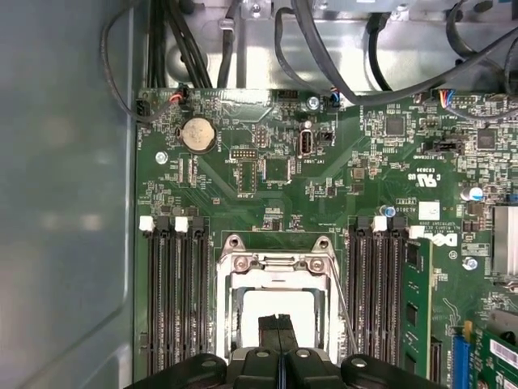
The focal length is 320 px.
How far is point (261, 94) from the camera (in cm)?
20.1
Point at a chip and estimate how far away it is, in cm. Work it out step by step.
Location: (486, 137)
Endpoints: (486, 129), (486, 149)
Size in the image = 149 − 129 = 20 px
Actual size ≈ 1.3 cm
Distance from the camera = focal length × actual size / size in the image = 320 × 1.3 / 20 = 20.8 cm
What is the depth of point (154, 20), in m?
0.21
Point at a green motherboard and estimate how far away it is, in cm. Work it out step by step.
Location: (281, 169)
Endpoints: (136, 233), (491, 241)
Size in the image = √((491 − 136)² + (241 − 233)²) = 355 px
Actual size ≈ 22.3 cm
Distance from the camera = focal length × actual size / size in the image = 320 × 22.3 / 355 = 20.1 cm
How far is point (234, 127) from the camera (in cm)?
20.1
